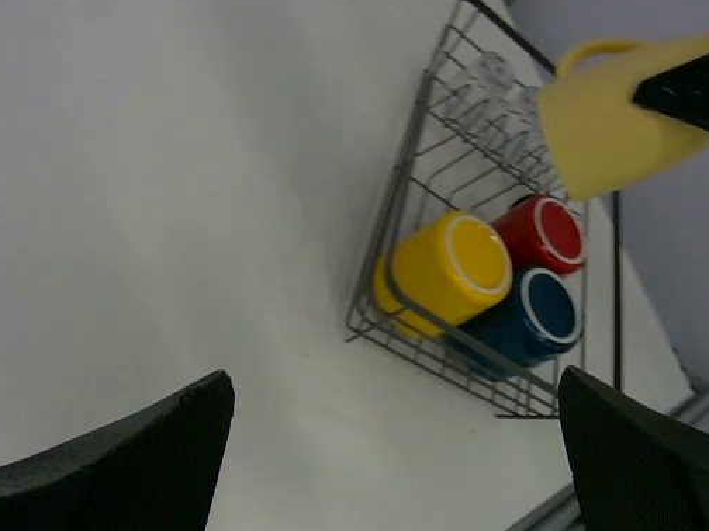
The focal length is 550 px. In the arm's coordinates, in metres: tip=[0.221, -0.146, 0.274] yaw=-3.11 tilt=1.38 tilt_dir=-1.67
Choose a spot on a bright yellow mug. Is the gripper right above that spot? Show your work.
Bright yellow mug: at (452, 267)
Going straight down, the gripper lands at: (158, 498)
Offset right in the image ≈ 0.155 m
Offset up in the image ≈ 0.165 m
Image right, in the arm's axes = (cos(yaw), sin(yaw)) = (cos(-3.11), sin(-3.11)) = (-1.000, -0.032)
Image up, in the arm's axes = (-sin(yaw), cos(yaw)) = (0.032, -1.000)
Move = offset right × image right + offset up × image up = 0.155 × (-1.000, -0.032) + 0.165 × (0.032, -1.000) = (-0.150, -0.170) m
New position = tip + move = (0.221, -0.146) + (-0.150, -0.170) = (0.071, -0.316) m
Distance to move = √((-0.150)² + (-0.170)²) = 0.227 m
Lined up (within 0.02 m)? 0.227 ≥ 0.02, so no
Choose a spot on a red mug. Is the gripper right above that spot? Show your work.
Red mug: at (539, 231)
Going straight down, the gripper lands at: (158, 498)
Offset right in the image ≈ 0.260 m
Offset up in the image ≈ 0.237 m
Image right, in the arm's axes = (cos(yaw), sin(yaw)) = (cos(-3.11), sin(-3.11)) = (-1.000, -0.032)
Image up, in the arm's axes = (-sin(yaw), cos(yaw)) = (0.032, -1.000)
Move = offset right × image right + offset up × image up = 0.260 × (-1.000, -0.032) + 0.237 × (0.032, -1.000) = (-0.252, -0.245) m
New position = tip + move = (0.221, -0.146) + (-0.252, -0.245) = (-0.031, -0.391) m
Distance to move = √((-0.252)² + (-0.245)²) = 0.351 m
Lined up (within 0.02 m)? 0.351 ≥ 0.02, so no
